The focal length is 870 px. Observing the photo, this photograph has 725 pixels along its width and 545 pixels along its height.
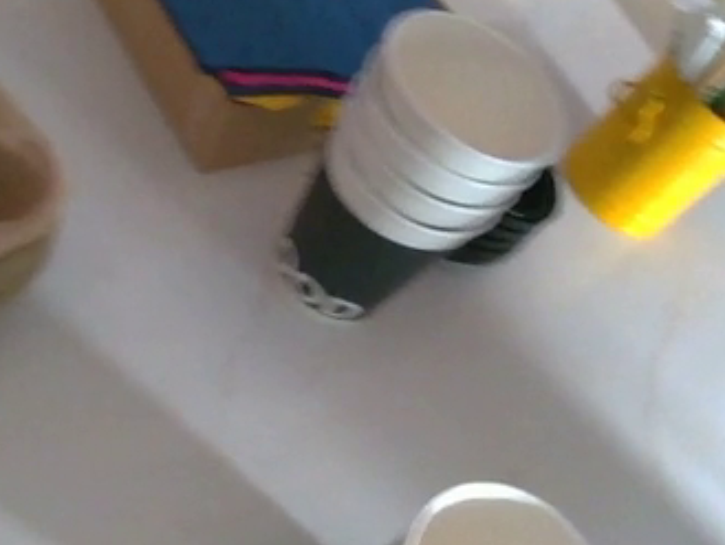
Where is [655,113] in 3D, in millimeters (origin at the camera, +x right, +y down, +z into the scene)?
(193, -105, 575)

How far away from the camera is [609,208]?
629 mm

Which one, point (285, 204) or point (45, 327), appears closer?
point (45, 327)

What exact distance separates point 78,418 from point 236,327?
95 mm

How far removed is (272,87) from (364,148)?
0.100m

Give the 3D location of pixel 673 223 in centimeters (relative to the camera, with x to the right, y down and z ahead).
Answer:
(24.0, -3.8, 67.9)

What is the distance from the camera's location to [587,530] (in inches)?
18.66

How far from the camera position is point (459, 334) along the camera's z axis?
1.671ft

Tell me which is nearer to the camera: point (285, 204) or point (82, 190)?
point (82, 190)

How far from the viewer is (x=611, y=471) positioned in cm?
50.6

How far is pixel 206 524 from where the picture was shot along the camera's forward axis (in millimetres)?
377

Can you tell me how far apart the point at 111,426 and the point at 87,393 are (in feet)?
0.061

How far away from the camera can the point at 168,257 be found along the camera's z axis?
444mm

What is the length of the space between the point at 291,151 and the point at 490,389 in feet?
0.594

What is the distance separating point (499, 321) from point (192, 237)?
0.193m

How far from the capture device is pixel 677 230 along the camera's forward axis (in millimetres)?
675

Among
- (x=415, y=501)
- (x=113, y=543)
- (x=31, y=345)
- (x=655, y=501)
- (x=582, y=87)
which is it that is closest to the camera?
(x=113, y=543)

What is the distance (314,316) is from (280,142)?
0.353 ft

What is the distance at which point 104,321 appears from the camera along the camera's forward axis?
407mm

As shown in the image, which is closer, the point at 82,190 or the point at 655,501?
the point at 82,190

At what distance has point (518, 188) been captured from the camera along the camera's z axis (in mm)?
373

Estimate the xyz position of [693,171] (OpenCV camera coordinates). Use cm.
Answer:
(22.1, -6.8, 58.6)

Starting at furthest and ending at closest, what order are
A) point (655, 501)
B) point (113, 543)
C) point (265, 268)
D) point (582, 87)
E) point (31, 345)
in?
1. point (582, 87)
2. point (655, 501)
3. point (265, 268)
4. point (31, 345)
5. point (113, 543)
